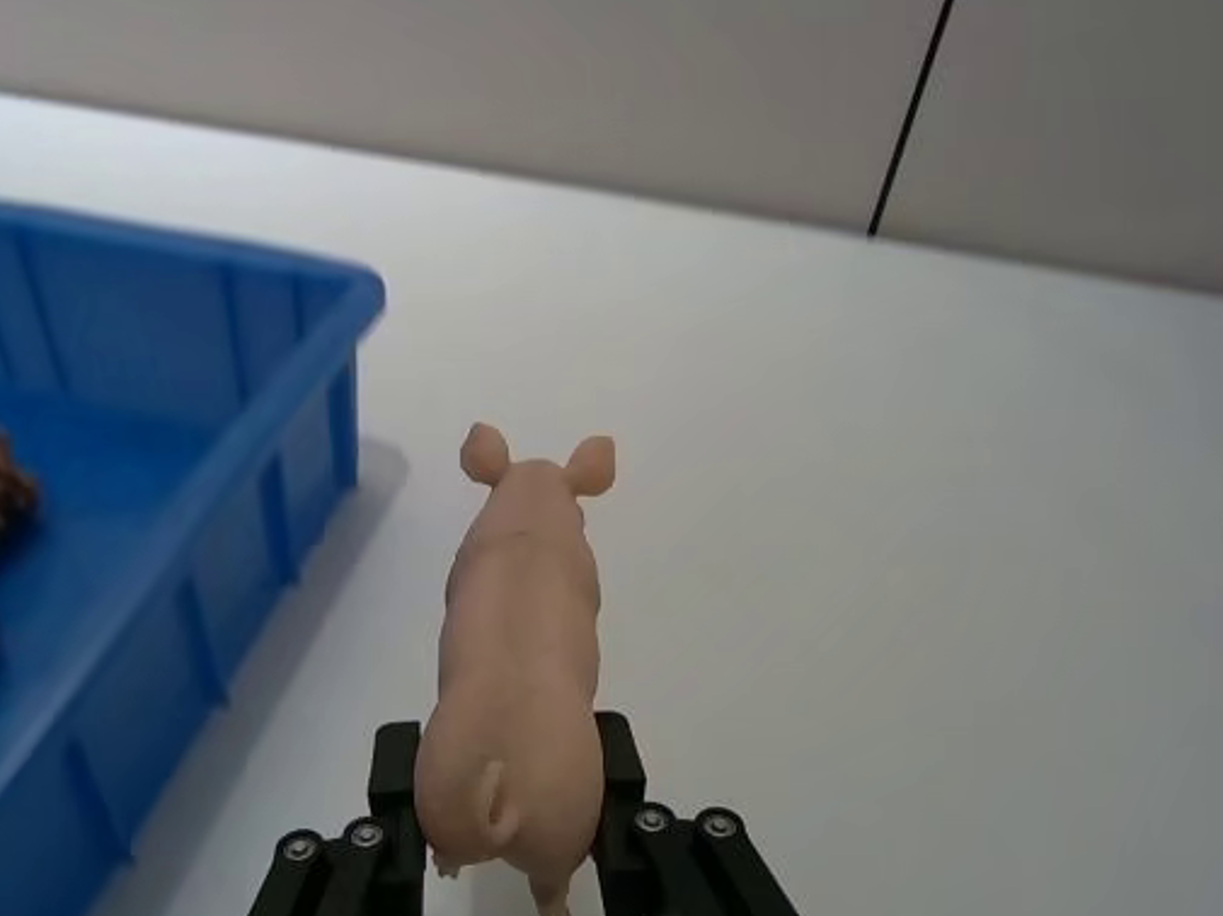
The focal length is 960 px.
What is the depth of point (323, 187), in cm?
49.7
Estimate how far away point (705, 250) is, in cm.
46.8
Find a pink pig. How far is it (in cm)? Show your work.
Pixel: (509, 766)
Edge pixels: (440, 673), (594, 688)
Apparent span = √((594 − 440)² + (688 − 673)²) = 155 px
Physical span ≈ 2.6 cm
Distance = focal length × physical span / apparent span = 960 × 2.6 / 155 = 16.1 cm
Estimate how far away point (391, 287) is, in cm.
43.0
